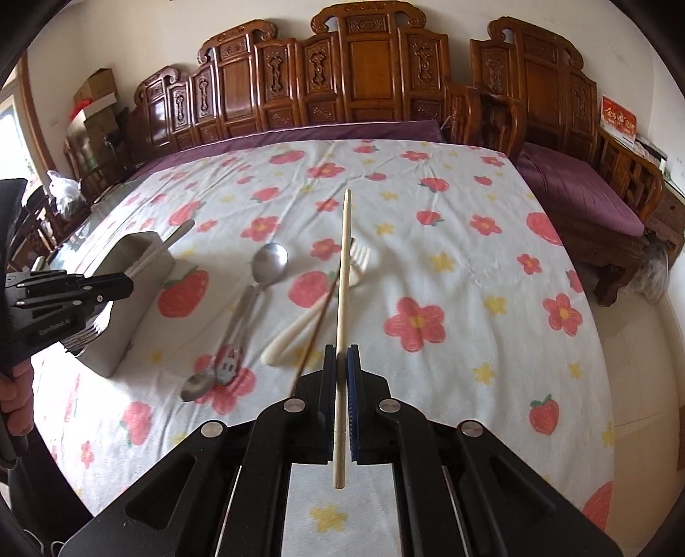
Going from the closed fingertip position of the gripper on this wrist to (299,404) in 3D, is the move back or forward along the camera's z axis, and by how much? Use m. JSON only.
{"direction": "back", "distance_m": 0.051}

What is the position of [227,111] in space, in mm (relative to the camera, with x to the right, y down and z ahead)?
(-617, -970, 1105)

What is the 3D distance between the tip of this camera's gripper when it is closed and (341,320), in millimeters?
22

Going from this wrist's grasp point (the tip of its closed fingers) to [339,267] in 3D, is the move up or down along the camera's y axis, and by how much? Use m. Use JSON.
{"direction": "up", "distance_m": 0.060}

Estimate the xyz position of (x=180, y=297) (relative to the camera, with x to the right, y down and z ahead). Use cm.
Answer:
(-19.8, 1.1, 28.2)

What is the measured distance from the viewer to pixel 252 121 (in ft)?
3.694

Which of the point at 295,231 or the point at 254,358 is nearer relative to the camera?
the point at 254,358

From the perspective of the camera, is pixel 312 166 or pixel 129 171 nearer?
pixel 312 166

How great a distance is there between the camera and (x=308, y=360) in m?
0.217

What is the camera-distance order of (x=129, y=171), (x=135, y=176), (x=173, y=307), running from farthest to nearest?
1. (x=129, y=171)
2. (x=135, y=176)
3. (x=173, y=307)

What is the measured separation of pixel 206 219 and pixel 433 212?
0.358 meters

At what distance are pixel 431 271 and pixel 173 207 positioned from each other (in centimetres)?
51.1

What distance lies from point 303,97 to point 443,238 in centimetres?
114.5

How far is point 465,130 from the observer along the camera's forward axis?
1.800 feet

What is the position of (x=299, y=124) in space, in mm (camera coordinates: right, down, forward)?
(-205, -804, 1099)

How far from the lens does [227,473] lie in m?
0.057

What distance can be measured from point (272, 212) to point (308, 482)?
0.343 meters

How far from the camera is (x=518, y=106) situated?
16.89 inches

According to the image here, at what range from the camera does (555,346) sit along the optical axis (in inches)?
7.34

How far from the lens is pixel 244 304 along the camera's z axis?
26.3 centimetres

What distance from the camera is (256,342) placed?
0.765ft

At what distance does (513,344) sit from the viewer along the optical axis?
198 millimetres

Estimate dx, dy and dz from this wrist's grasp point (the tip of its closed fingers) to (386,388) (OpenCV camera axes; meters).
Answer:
(0.016, 0.001, -0.036)

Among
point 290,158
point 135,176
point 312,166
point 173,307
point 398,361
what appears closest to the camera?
point 398,361

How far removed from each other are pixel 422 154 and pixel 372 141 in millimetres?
130

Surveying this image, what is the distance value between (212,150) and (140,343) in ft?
3.952

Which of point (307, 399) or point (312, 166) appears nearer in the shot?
point (307, 399)
